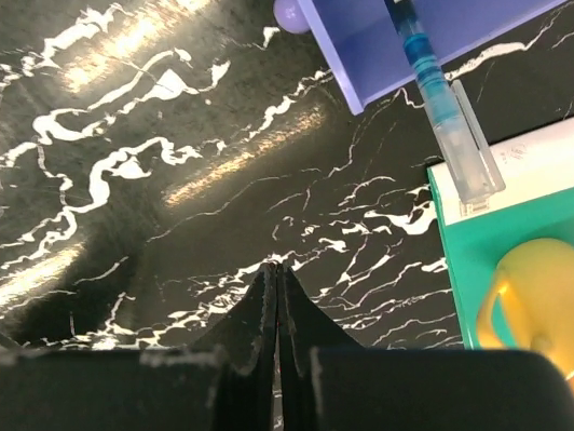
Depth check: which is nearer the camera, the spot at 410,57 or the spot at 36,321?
spot at 410,57

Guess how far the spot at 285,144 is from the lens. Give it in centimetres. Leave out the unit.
25.9

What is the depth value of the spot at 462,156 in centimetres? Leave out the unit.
14.7

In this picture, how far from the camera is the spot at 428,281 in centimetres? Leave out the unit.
34.0

